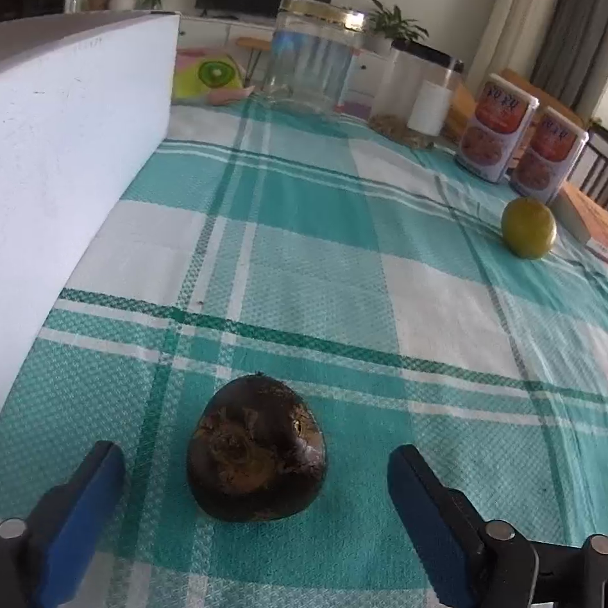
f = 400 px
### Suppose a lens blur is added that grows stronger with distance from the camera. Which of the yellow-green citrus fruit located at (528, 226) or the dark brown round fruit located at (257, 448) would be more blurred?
the yellow-green citrus fruit

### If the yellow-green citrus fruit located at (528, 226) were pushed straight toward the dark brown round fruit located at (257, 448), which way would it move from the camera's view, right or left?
left

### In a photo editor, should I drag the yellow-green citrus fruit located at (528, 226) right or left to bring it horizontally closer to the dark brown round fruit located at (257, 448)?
left

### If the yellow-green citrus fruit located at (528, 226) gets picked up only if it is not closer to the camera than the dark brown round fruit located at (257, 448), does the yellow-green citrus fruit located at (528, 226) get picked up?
yes

